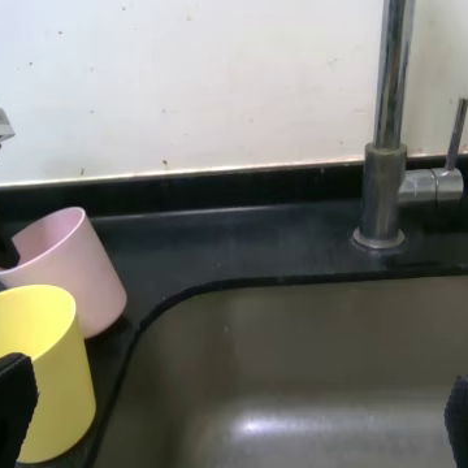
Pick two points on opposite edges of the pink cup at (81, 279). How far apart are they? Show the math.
Actual size ≈ 9.7 cm
Edge pixels: (22, 230), (121, 312)
Size in pixels = √((121 - 22)² + (312 - 230)²) = 129 px
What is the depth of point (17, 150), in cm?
48.3
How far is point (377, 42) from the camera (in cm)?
42.6
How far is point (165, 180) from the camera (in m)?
0.483
